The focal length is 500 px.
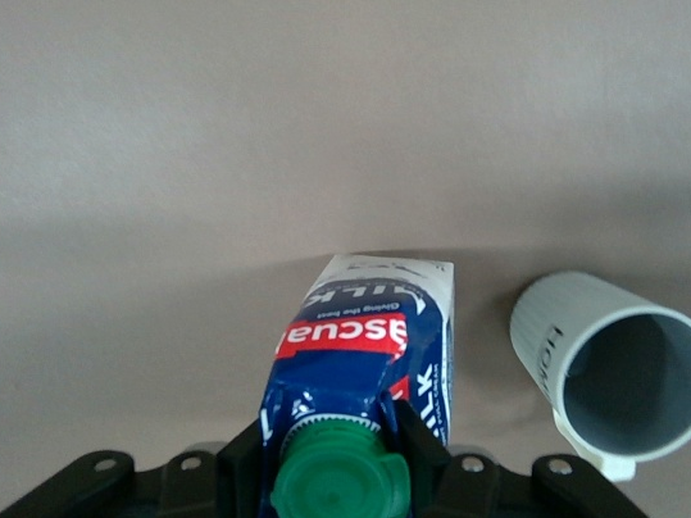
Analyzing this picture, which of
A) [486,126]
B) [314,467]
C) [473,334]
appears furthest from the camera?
[473,334]

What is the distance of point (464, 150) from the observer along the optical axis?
0.317 meters

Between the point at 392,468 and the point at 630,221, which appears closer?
the point at 392,468

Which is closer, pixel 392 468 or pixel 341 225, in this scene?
pixel 392 468

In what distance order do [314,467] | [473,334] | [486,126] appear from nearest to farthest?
[314,467] → [486,126] → [473,334]

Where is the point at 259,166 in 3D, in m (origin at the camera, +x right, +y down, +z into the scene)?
(-0.055, -0.060, 0.325)

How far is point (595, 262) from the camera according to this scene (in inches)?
12.80

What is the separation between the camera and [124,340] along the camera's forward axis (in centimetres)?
35.1

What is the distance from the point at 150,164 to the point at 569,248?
282mm

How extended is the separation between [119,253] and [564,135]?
303 mm

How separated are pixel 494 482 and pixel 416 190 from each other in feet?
0.780

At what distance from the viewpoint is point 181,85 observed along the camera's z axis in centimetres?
31.8

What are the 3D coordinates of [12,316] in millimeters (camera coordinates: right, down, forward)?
(-228, 39, 352)

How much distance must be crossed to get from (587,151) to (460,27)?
114mm

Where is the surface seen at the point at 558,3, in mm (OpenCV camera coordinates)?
(132, -159, 297)

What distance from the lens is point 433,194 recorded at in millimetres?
323

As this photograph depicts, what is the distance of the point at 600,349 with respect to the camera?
0.324m

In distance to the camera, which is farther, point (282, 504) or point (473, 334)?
point (473, 334)

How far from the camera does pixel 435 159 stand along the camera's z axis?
0.319 meters

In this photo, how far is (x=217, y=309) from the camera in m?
0.344

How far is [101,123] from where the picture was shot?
0.325m

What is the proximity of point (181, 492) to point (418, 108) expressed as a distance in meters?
0.267

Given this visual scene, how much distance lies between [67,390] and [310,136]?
24.7 centimetres
